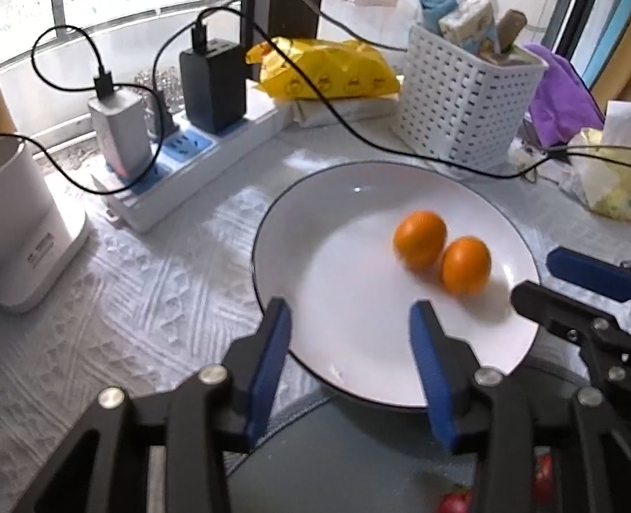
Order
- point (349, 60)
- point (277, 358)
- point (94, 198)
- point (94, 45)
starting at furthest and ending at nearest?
point (349, 60), point (94, 198), point (94, 45), point (277, 358)

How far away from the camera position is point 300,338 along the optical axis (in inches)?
6.93

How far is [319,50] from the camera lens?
0.898 ft

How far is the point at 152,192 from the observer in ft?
0.723

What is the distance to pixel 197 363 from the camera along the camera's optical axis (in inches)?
7.13

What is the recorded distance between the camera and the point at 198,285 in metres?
0.211

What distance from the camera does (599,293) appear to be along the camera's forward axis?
0.141 meters

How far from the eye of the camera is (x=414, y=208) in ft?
0.819

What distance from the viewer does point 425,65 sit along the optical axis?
0.807 feet

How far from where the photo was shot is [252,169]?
0.277 meters

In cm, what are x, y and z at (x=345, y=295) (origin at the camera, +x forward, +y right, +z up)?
(20.6, 1.8, -2.3)

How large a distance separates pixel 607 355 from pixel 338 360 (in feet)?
0.418

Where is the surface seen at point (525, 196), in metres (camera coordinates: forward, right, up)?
(0.281, 0.196, 0.053)

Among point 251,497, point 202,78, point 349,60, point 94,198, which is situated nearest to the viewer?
point 251,497

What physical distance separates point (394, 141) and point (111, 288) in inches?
10.62

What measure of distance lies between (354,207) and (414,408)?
14.5 cm

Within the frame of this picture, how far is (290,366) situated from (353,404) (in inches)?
1.58

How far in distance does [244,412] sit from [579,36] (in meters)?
1.089

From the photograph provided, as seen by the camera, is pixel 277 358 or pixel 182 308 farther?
pixel 182 308

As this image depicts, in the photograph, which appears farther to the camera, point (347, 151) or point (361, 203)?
point (347, 151)

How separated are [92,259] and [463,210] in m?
0.269

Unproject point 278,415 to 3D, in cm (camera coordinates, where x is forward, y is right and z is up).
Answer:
(16.7, -2.0, -8.2)

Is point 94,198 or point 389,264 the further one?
point 94,198
